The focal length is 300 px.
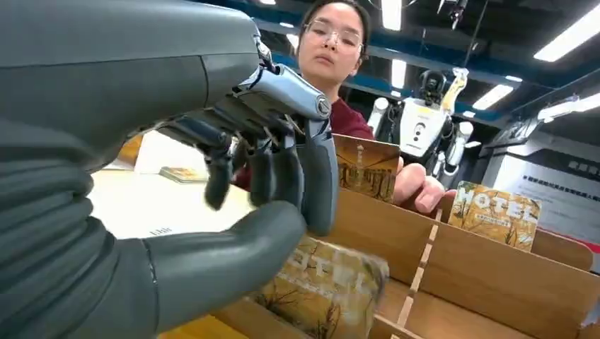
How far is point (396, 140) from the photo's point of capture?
5.613ft

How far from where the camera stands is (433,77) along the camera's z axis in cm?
168.1

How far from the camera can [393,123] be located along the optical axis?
1724mm

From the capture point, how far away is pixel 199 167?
63.8 cm
